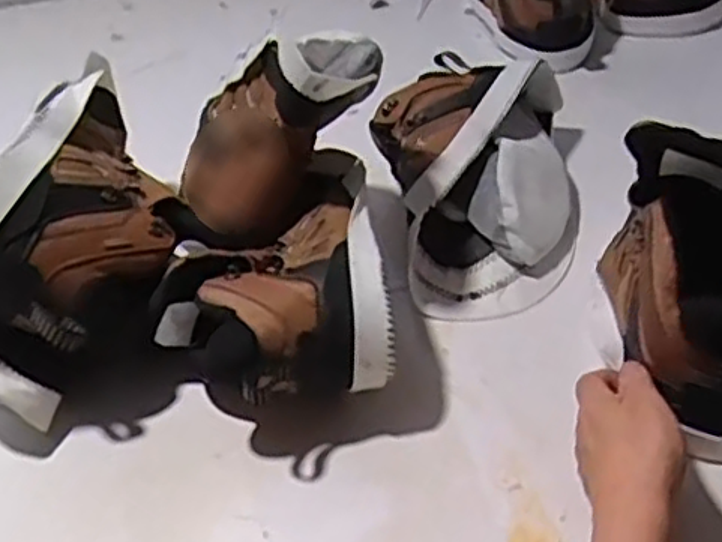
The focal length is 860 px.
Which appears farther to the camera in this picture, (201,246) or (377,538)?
(201,246)

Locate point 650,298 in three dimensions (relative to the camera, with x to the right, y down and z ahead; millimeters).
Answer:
(171, 16, 496)

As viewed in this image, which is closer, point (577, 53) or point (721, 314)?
point (721, 314)

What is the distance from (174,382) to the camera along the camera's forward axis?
0.628 metres

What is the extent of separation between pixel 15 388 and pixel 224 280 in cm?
15.4

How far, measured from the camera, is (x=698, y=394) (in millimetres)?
487

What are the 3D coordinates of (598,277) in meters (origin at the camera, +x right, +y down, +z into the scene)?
(0.177, 0.004, 0.629)

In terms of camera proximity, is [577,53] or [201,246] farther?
[577,53]

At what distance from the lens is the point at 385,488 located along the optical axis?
0.529 metres

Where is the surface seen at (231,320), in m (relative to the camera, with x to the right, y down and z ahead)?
(-0.079, 0.031, 0.539)

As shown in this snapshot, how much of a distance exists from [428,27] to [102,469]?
78.3 cm

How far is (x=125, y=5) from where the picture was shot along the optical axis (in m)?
1.284

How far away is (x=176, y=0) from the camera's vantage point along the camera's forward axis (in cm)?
128.1

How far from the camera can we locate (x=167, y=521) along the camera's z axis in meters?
0.544

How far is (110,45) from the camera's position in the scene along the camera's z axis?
3.925 ft

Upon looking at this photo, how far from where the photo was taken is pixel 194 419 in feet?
1.985

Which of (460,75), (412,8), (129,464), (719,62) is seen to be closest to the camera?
(129,464)

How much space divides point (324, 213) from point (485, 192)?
139mm

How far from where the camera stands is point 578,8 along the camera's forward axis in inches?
35.84

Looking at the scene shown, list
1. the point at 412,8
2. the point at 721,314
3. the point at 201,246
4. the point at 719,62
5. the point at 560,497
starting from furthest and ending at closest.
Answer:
the point at 412,8 → the point at 719,62 → the point at 201,246 → the point at 560,497 → the point at 721,314

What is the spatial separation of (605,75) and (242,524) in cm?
67.0

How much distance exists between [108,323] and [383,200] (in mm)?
313

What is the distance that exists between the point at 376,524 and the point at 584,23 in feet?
2.041
